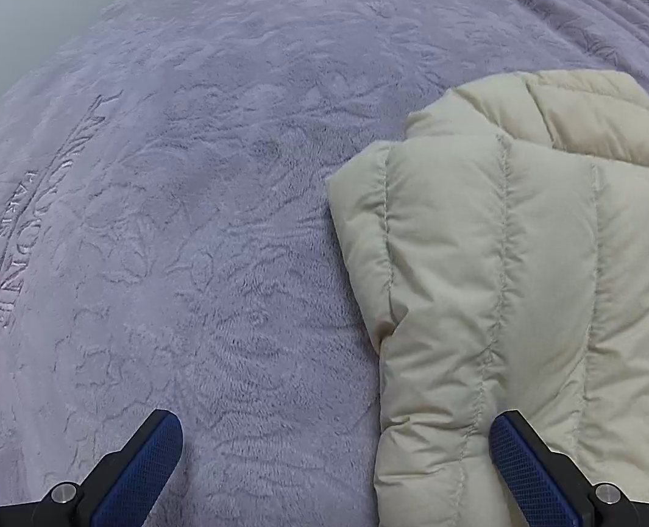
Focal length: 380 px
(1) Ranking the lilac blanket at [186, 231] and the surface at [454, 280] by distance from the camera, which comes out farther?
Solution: the lilac blanket at [186, 231]
